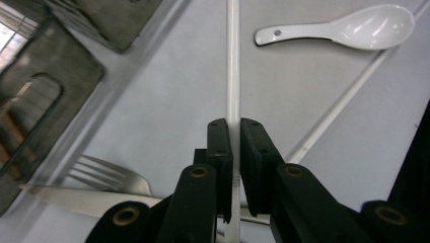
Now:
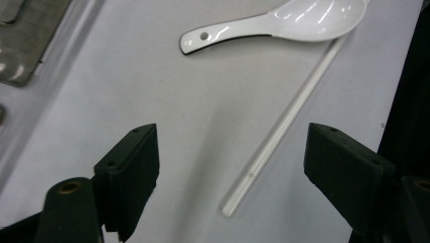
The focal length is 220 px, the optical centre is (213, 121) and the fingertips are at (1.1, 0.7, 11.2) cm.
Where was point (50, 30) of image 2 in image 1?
[149, 12]
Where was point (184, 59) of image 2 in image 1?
[255, 49]
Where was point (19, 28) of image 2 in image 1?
[128, 6]
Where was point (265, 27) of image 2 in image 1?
[327, 33]
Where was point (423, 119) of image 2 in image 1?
out of view
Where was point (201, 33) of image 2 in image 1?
[275, 30]
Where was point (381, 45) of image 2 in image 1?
[420, 60]
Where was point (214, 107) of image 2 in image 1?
[277, 91]
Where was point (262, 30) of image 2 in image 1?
[324, 35]
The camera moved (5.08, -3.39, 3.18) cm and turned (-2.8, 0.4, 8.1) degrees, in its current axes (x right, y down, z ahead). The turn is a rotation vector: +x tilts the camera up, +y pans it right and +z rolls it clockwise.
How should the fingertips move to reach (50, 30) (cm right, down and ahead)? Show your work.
In image 1: (149, 12)
Lens distortion: small
Corrected for the turn = (149, 12) rotated by (2.8, -0.4, -8.1) degrees = (130, 9)
Parallax in x = 130 - 50 = 80 px
Pixels from centre = 130 - 213 = -83 px
Depth = (focal length * move right - pixels from centre * move ahead) / parallax = (220 * 5.08 - (-83) * 3.18) / 80 = (1117.6 - (-263.94)) / 80 = 1381.54 / 80 = 17.3 cm
Right of the camera ≈ -13.0 cm
Down from the camera ≈ -7.2 cm
Offset = (right, down, depth) - fingertips = (-13.0, -7.2, 17.3) - (1.1, 0.7, 11.2) = (-14.1, -7.9, 6.1) cm
Between the fingers? no
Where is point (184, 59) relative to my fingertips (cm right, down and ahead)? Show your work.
In image 1: (255, 49)
Lens distortion: small
Corrected for the turn = (255, 49) rotated by (2.8, -0.4, -8.1) degrees = (243, 32)
Parallax in x = 243 - 184 = 59 px
Pixels from centre = 243 - 213 = 30 px
Depth = (focal length * move right - pixels from centre * move ahead) / parallax = (220 * 5.08 - 30 * 3.18) / 59 = (1117.6 - 95.4) / 59 = 1022.2 / 59 = 17.3 cm
Right of the camera = (x - centre x) * depth / focal length = (184 - 213) * 17.3 / 220 = -2.3 cm
Down from the camera = (y - centre y) * depth / focal length = (59 - 121) * 17.3 / 220 = -4.9 cm
Offset = (right, down, depth) - fingertips = (-2.3, -4.9, 17.3) - (1.1, 0.7, 11.2) = (-3.4, -5.6, 6.1) cm
Between the fingers? no
